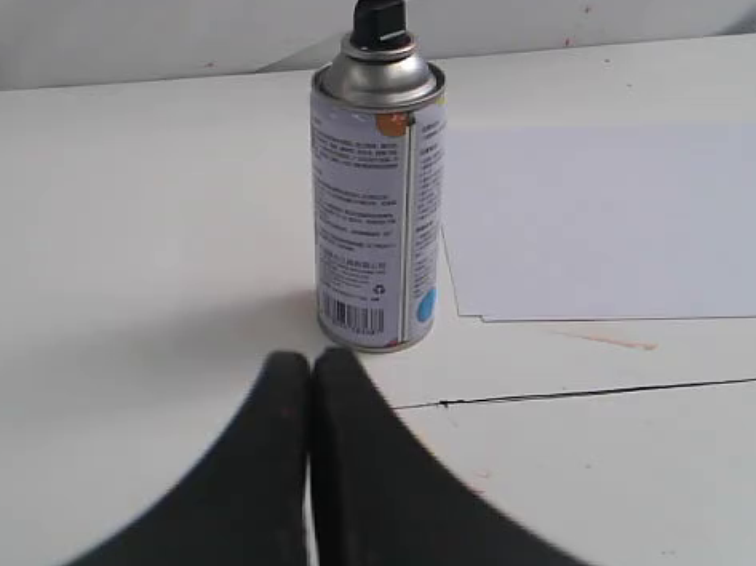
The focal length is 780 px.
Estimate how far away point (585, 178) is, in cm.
51.4
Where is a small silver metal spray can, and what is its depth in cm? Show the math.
Position in the image: (376, 208)
Endpoints: (312, 174), (441, 174)
Size in pixels = 441 - 312 = 129 px
Physical size ≈ 5.6 cm
Distance = focal length · physical size / size in pixels = 780 · 5.6 / 129 = 33.9 cm
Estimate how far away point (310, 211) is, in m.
0.496
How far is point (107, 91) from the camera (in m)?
0.666
